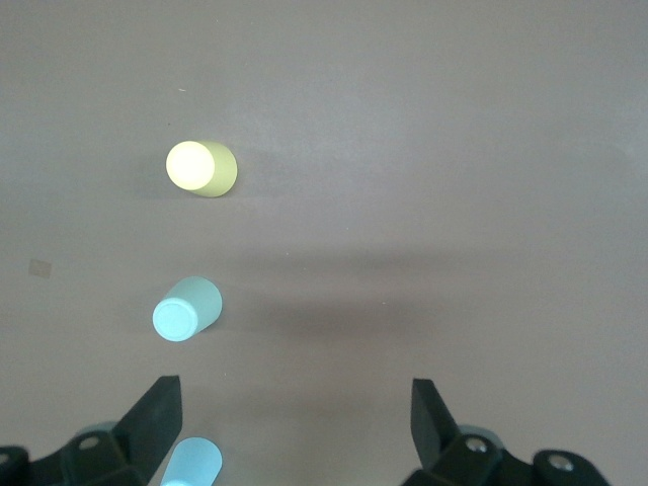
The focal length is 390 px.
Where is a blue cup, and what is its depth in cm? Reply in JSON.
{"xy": [192, 465], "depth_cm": 54.1}
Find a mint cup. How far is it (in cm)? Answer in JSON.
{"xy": [185, 309], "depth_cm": 47.7}
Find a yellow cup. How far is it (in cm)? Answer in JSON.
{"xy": [200, 168], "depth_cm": 45.5}
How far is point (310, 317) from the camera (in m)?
0.56
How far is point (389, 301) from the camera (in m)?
0.56
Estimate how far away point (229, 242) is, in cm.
55.0
